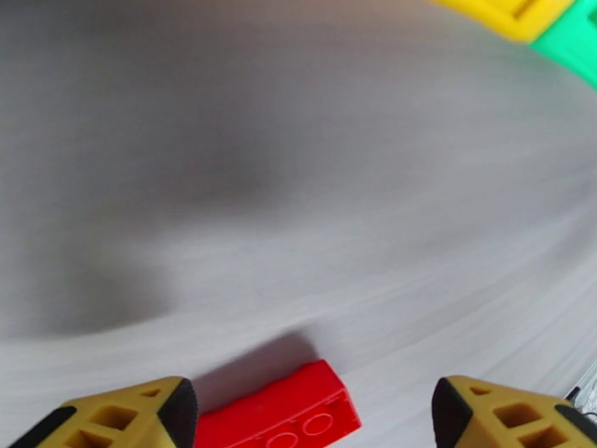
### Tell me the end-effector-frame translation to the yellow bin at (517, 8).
right 6.9 cm, up 11.2 cm, forward 4.9 cm

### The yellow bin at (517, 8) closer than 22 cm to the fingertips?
yes

